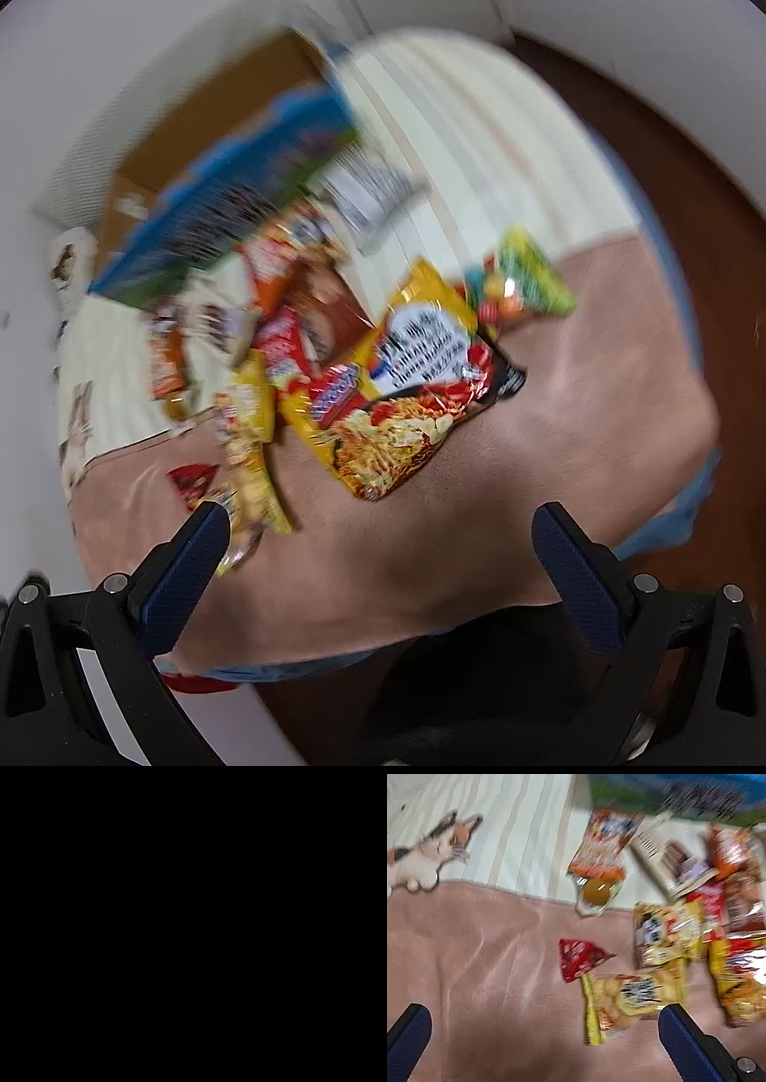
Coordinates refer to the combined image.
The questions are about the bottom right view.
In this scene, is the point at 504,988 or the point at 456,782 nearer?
the point at 504,988

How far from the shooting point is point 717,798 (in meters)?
0.31

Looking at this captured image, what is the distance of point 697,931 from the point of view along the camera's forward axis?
1.001 ft

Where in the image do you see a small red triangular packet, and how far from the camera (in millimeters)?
(580, 957), 315 millimeters

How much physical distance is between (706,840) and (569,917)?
0.21m

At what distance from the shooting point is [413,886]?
0.35 meters

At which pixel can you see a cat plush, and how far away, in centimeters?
(423,860), 36.7 centimeters

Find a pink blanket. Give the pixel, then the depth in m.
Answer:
(472, 979), 0.317 m

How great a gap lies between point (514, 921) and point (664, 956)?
0.18 meters

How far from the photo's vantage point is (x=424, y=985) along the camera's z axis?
311 mm

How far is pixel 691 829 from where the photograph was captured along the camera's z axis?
345 mm

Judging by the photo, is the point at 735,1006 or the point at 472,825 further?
the point at 472,825

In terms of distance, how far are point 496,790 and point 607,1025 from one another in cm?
38.2

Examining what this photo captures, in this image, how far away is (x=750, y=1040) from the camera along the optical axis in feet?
0.84

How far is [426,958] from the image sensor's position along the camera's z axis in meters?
0.32

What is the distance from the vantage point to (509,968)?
31.9 centimetres

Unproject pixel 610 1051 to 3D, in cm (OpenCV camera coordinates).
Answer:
(3.9, 13.2, 27.9)

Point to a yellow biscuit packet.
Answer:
[631,1001]

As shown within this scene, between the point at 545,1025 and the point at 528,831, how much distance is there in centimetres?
25.8

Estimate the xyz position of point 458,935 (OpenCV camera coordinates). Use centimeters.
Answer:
(-14.6, 1.0, 32.3)

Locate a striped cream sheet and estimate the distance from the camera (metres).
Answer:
[513, 806], 0.388 metres
